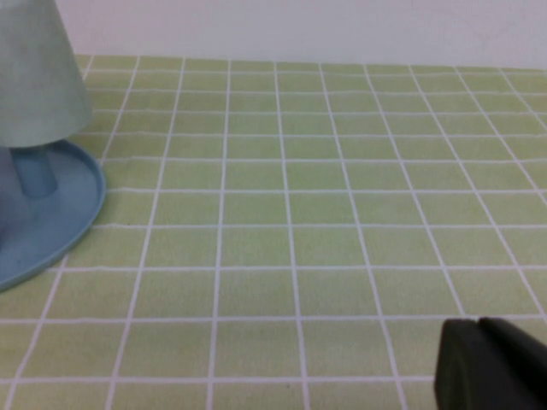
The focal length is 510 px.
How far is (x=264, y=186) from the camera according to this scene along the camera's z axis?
40.5 cm

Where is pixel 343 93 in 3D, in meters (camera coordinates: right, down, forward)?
(0.078, -0.122, 0.533)

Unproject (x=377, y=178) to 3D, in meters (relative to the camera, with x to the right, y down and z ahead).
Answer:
(0.090, -0.027, 0.422)

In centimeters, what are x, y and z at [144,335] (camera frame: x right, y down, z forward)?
(-6.9, 7.0, 29.2)

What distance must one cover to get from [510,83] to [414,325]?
37.7cm

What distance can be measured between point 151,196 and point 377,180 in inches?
7.05

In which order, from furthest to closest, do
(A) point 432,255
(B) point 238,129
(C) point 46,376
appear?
(B) point 238,129 → (A) point 432,255 → (C) point 46,376

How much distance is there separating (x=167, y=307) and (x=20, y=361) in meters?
0.08

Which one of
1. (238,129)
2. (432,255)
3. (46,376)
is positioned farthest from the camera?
(238,129)

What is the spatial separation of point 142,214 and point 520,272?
0.26 metres

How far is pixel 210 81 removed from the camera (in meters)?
0.54

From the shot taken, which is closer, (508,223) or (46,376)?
(46,376)

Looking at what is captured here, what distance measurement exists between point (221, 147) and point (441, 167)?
0.615ft

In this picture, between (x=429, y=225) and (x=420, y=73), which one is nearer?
(x=429, y=225)

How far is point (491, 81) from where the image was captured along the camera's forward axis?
22.36 inches

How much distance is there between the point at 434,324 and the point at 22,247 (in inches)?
10.32

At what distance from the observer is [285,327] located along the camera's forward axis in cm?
30.1

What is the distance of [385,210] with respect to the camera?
38.9 cm

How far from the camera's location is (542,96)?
0.55m

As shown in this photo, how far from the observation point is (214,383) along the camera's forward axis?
272 millimetres

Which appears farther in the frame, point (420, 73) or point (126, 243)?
point (420, 73)

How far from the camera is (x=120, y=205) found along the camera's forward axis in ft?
1.24

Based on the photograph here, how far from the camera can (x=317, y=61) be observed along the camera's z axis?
585 mm
